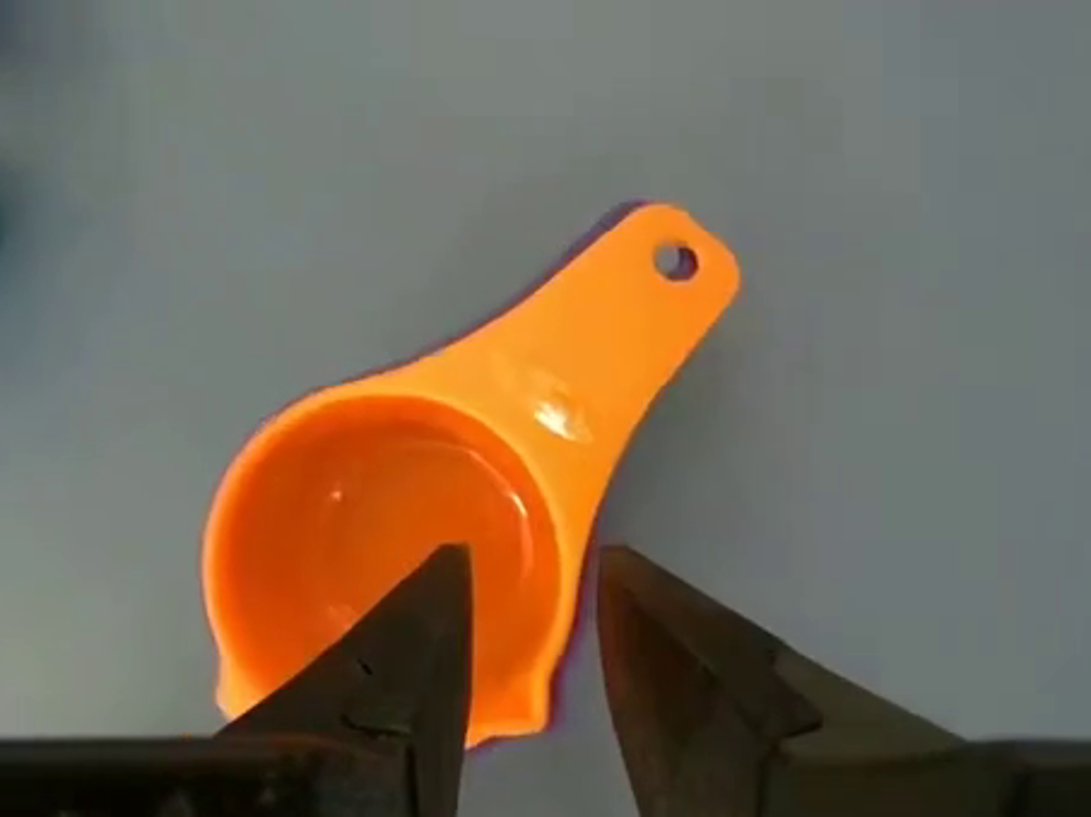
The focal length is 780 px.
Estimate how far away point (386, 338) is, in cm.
22.1
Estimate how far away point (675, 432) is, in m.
0.21
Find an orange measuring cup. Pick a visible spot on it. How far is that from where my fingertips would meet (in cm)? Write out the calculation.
Where the fingertips would meet: pixel (536, 578), depth ~ 11.0 cm
Orange measuring cup: pixel (316, 529), depth ~ 18.8 cm
Forward = object depth - fingertip depth = 18.8 - 11.0 = 7.8 cm
Right of the fingertips ~ -4.6 cm
Down from the fingertips ~ 0.2 cm
Straight-line distance = sqrt(forward**2 + right**2 + down**2) = sqrt(7.8**2 + (-4.6)**2 + 0.2**2) = 9.1 cm
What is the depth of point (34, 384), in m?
0.24
